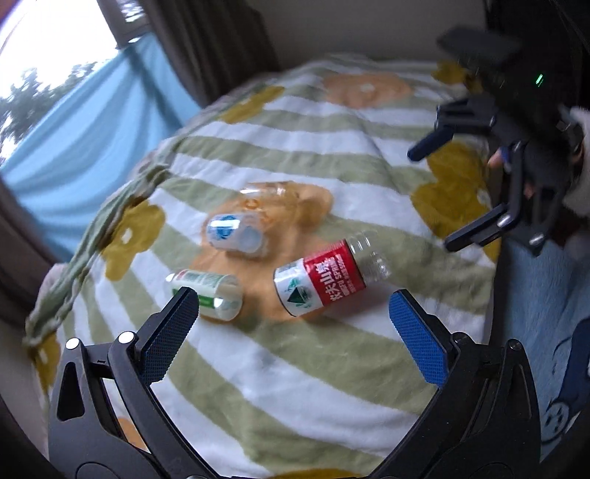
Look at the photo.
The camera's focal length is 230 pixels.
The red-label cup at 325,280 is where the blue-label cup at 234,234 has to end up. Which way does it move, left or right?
Right.

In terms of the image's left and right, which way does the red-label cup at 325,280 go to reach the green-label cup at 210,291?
Left.

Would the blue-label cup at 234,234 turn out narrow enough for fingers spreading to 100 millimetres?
Yes.

